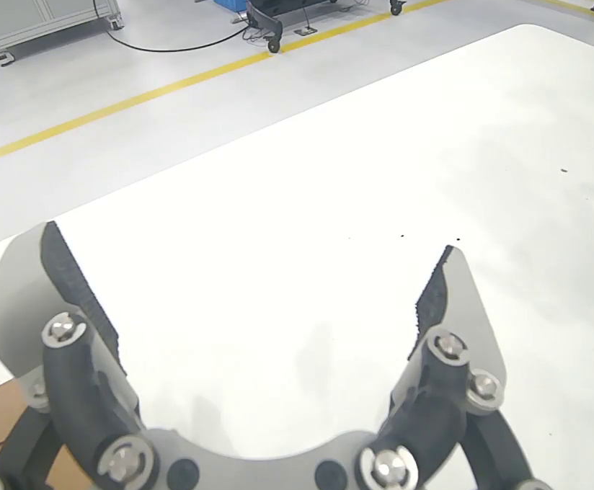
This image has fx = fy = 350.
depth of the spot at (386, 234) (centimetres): 32.6
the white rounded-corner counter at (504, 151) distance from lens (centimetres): 40.4
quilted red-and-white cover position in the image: can't see any quilted red-and-white cover
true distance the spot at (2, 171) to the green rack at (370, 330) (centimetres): no green rack visible
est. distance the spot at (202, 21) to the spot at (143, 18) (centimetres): 56.6
